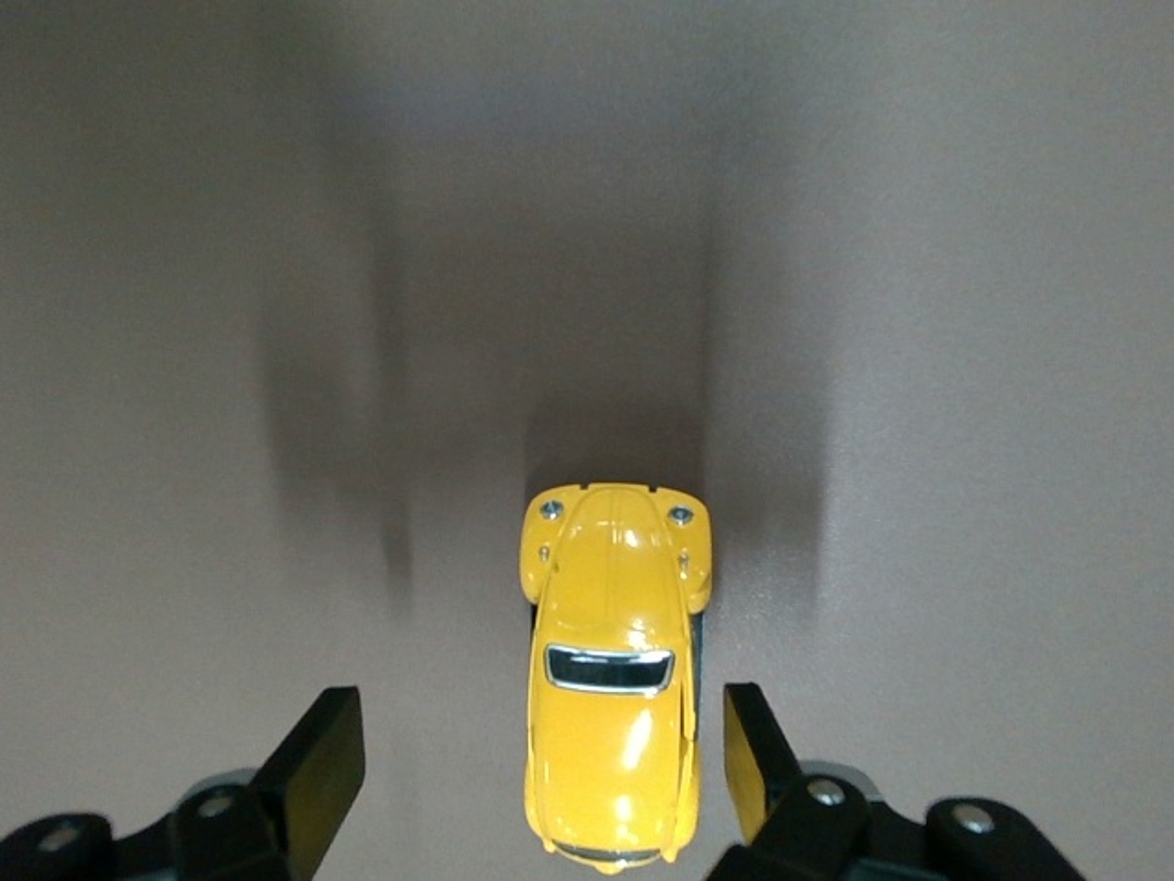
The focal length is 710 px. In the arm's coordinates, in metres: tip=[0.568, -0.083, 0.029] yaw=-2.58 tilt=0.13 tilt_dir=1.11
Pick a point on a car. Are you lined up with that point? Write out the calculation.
Car: at (615, 707)
Spot straight below the gripper: (544, 701)
Error right in the picture ≈ 0.017 m
Error up in the picture ≈ 0.005 m
Picture right, in the arm's axes = (cos(yaw), sin(yaw)) = (cos(-2.58), sin(-2.58)) = (-0.846, -0.533)
Picture up, in the arm's axes = (-sin(yaw), cos(yaw)) = (0.533, -0.846)
Move = error right × picture right + error up × picture up = 0.017 × (-0.846, -0.533) + 0.005 × (0.533, -0.846) = (-0.012, -0.013) m
Target = tip + move = (0.568, -0.083) + (-0.012, -0.013) = (0.556, -0.096) m
Length of the move = √((-0.012)² + (-0.013)²) = 0.018 m
Lined up (within 0.02 m)? 0.018 < 0.02, so yes
